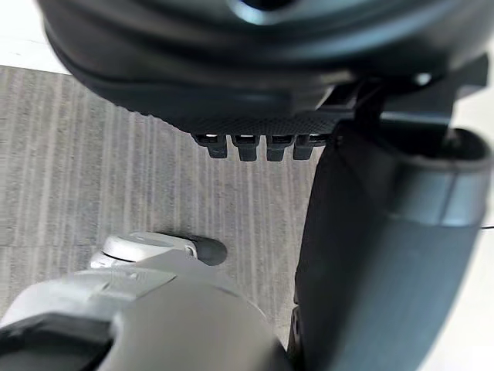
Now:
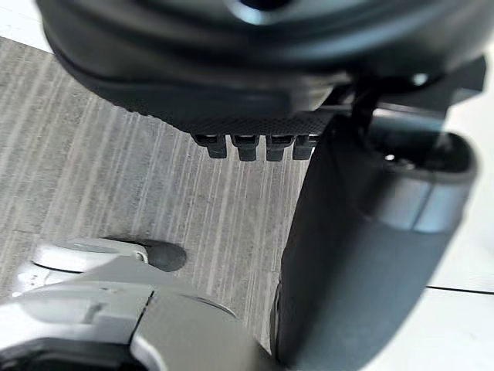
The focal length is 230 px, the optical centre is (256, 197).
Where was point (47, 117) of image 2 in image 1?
[74, 136]
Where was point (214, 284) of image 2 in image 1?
[257, 264]
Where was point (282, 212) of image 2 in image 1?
[306, 186]
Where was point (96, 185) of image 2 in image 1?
[134, 191]
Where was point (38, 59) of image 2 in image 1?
[51, 81]
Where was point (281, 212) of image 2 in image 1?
[305, 186]
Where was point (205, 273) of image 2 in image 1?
[247, 255]
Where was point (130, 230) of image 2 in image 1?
[173, 227]
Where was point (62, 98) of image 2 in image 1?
[83, 116]
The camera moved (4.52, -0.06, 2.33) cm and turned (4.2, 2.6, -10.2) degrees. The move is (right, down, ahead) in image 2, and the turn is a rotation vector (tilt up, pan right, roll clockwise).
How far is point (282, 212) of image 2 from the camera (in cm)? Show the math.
In image 1: (306, 186)
Lens distortion: small
With the camera's turn undone = (306, 186) rotated by (-4.2, -2.6, 10.2) degrees = (295, 211)
Shift in x = 295 − 282 = 13 px
Pixels from centre = 295 − 256 = 39 px
Depth = (focal length × move right − pixels from centre × move ahead) / shift = (230 × 4.52 − 39 × 2.33) / 13 = (1039.6 − 90.87) / 13 = 948.73 / 13 = 73.0 cm
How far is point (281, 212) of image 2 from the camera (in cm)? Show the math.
In image 1: (305, 186)
Lens distortion: small
With the camera's turn undone = (305, 186) rotated by (-4.2, -2.6, 10.2) degrees = (294, 211)
Shift in x = 294 − 281 = 13 px
Pixels from centre = 294 − 256 = 38 px
Depth = (focal length × move right − pixels from centre × move ahead) / shift = (230 × 4.52 − 38 × 2.33) / 13 = (1039.6 − 88.54) / 13 = 951.06 / 13 = 73.2 cm
